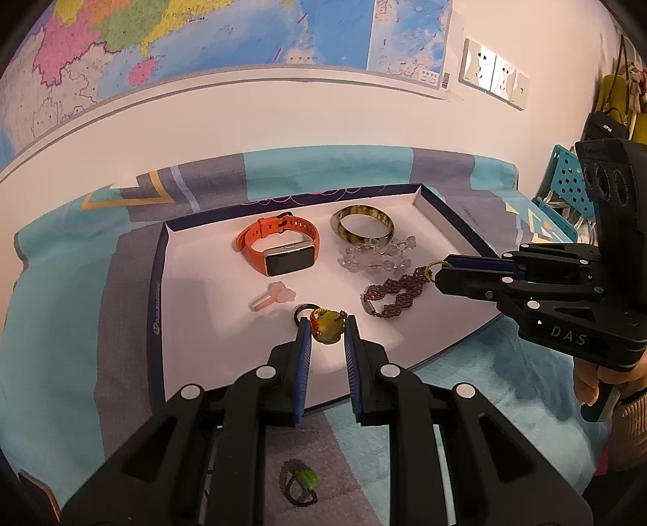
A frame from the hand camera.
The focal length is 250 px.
Compute the norm of the vector from the point at column 201, row 299 to the tray at column 156, row 308. (in cm) Return JSON.
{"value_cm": 4.1}
What's the distance between the point at column 417, row 179 and the point at column 259, row 151 (cm)? Return JSON.
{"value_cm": 25.4}
What's the distance from my viewpoint to the point at column 419, row 112 (cm)? Return JSON.
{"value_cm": 31.8}
